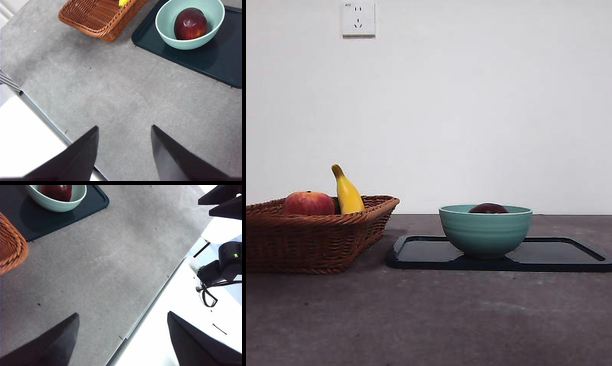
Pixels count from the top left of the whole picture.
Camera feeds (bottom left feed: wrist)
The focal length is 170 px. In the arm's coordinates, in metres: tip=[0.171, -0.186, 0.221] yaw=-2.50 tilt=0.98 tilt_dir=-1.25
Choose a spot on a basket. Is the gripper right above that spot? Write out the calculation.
Basket: pixel (12, 245)
Spot straight below the gripper: (72, 352)
Offset right in the image ≈ -0.119 m
Offset up in the image ≈ 0.131 m
Image right, in the arm's axes = (cos(yaw), sin(yaw)) = (cos(-2.50), sin(-2.50)) = (-0.801, -0.598)
Image up, in the arm's axes = (-sin(yaw), cos(yaw)) = (0.598, -0.801)
Move = offset right × image right + offset up × image up = -0.119 × (-0.801, -0.598) + 0.131 × (0.598, -0.801) = (0.174, -0.034) m
Goal = tip + move = (0.171, -0.186) + (0.174, -0.034) = (0.345, -0.220) m
Distance to move = √(0.174² + (-0.034)²) = 0.177 m
Lined up (within 0.02 m)? 0.177 ≥ 0.02, so no
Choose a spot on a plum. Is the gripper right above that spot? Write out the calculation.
Plum: pixel (56, 192)
Spot straight below the gripper: (72, 352)
Offset right in the image ≈ -0.084 m
Offset up in the image ≈ 0.280 m
Image right, in the arm's axes = (cos(yaw), sin(yaw)) = (cos(-2.50), sin(-2.50)) = (-0.801, -0.598)
Image up, in the arm's axes = (-sin(yaw), cos(yaw)) = (0.598, -0.801)
Move = offset right × image right + offset up × image up = -0.084 × (-0.801, -0.598) + 0.280 × (0.598, -0.801) = (0.235, -0.174) m
Goal = tip + move = (0.171, -0.186) + (0.235, -0.174) = (0.406, -0.360) m
Distance to move = √(0.235² + (-0.174)²) = 0.292 m
Lined up (within 0.02 m)? 0.292 ≥ 0.02, so no
